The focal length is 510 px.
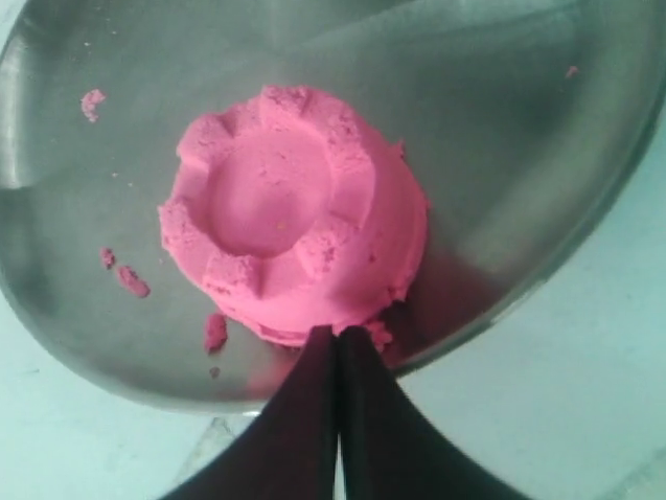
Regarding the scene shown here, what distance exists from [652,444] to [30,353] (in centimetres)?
19.2

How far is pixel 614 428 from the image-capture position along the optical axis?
4.73 inches

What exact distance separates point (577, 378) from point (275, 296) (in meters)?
0.07

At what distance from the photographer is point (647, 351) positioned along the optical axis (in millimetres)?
122

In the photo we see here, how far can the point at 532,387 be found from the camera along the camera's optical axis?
0.422 feet

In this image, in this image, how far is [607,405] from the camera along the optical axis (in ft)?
0.40

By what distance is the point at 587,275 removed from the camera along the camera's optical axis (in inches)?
5.19

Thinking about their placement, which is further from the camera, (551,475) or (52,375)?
(52,375)

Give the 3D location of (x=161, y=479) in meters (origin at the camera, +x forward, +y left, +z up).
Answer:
(0.155, 0.050, -0.067)

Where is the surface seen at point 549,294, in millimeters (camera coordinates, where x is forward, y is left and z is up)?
(134, -55, -11)

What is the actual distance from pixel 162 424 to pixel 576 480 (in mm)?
115

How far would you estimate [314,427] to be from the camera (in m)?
0.08

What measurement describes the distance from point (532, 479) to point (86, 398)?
0.14 m

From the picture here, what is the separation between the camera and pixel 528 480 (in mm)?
123

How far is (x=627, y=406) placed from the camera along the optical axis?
0.12m

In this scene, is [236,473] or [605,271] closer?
[236,473]

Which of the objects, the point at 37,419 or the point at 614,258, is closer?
the point at 614,258

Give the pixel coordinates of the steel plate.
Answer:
(521,125)
